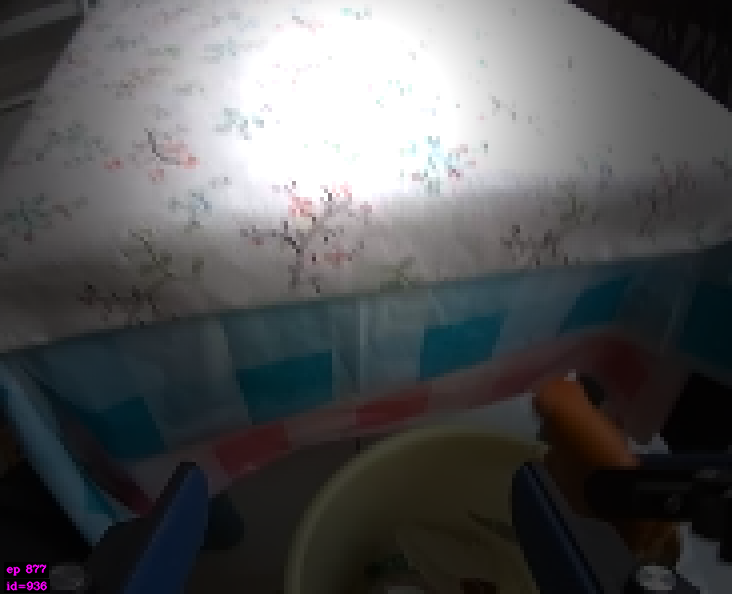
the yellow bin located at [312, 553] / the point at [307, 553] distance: 19 millimeters
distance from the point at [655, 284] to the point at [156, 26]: 468 millimeters
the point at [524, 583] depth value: 419 millimeters
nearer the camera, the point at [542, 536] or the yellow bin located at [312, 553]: the point at [542, 536]
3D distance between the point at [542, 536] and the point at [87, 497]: 255 millimeters
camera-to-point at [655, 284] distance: 354 millimeters
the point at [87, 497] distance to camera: 253 millimeters
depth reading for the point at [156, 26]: 417 millimeters
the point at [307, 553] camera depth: 291 millimeters
